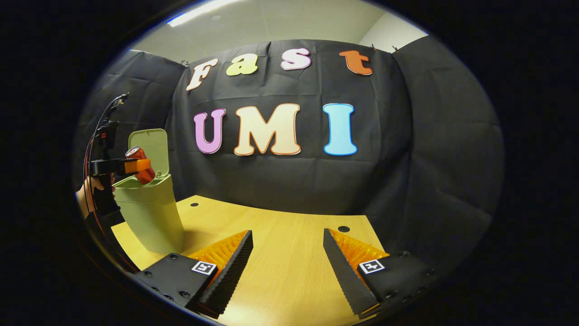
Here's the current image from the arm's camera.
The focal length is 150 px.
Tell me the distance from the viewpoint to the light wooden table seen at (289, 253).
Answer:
0.425 metres
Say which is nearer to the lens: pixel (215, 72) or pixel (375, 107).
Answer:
Pixel (375, 107)
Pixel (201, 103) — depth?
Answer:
0.792 metres
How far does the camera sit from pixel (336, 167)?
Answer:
0.680 metres
